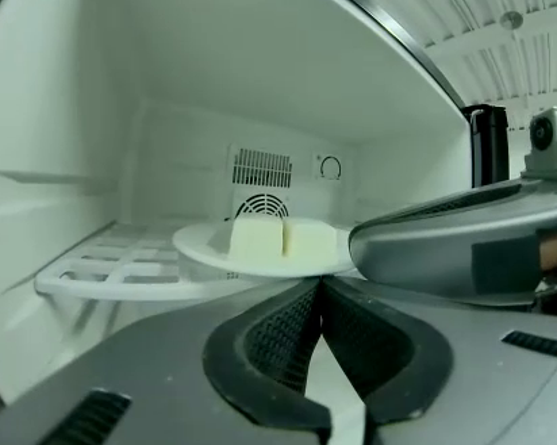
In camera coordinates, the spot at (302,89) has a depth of 173mm.
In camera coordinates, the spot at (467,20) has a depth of 831mm.
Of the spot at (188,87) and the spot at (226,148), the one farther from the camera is the spot at (226,148).
